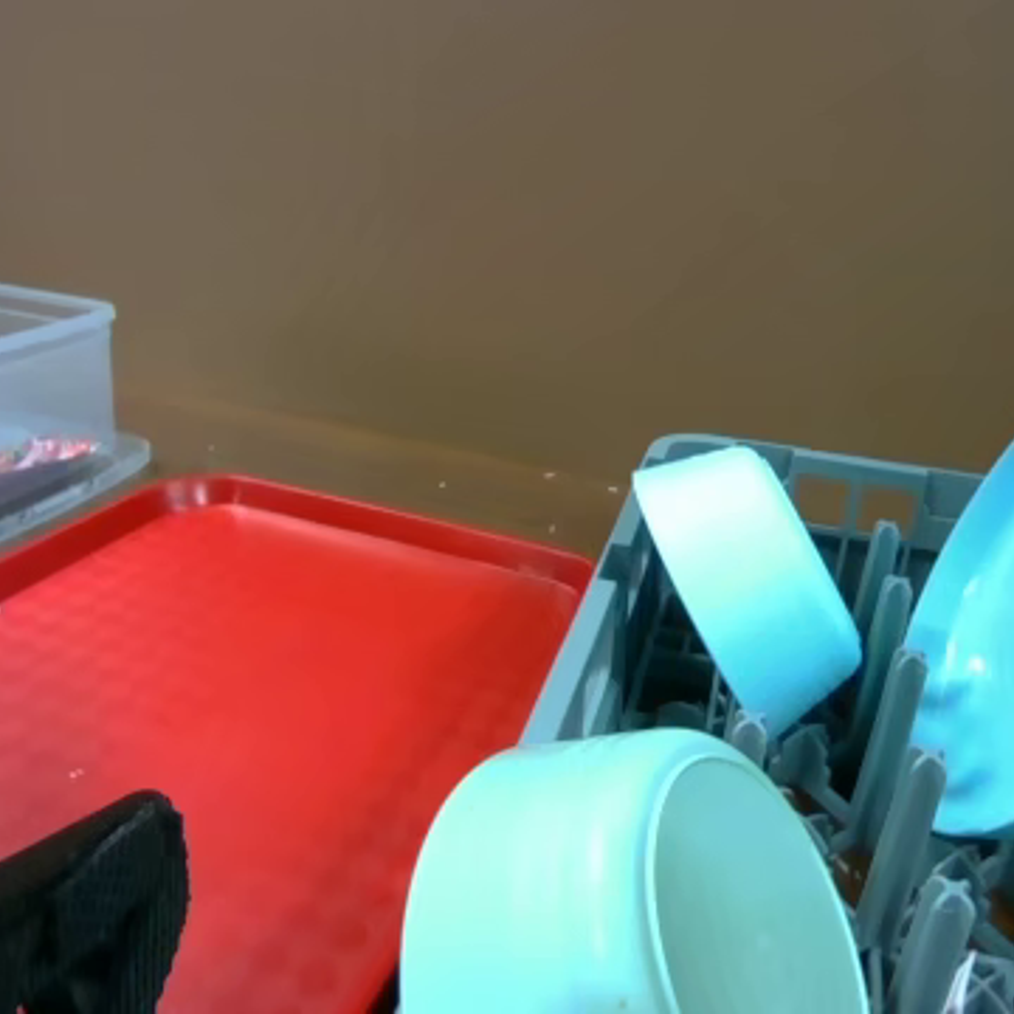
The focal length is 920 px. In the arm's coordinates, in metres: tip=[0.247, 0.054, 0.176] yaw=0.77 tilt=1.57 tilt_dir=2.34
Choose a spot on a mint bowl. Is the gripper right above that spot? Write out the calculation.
Mint bowl: pixel (660, 843)
Going straight down, the gripper lands: below the image
Gap right in the image ≈ 0.013 m
Gap up in the image ≈ 0.060 m
Image right, in the arm's axes = (cos(yaw), sin(yaw)) = (cos(0.77), sin(0.77)) = (0.718, 0.696)
Image up, in the arm's axes = (-sin(yaw), cos(yaw)) = (-0.696, 0.718)
Move = gap right × image right + gap up × image up = 0.013 × (0.718, 0.696) + 0.060 × (-0.696, 0.718) = (-0.032, 0.052) m
New position = tip + move = (0.247, 0.054) + (-0.032, 0.052) = (0.215, 0.106) m
Distance to move = √((-0.032)² + 0.052²) = 0.061 m
Lined up (within 0.02 m)? 0.061 ≥ 0.02, so no
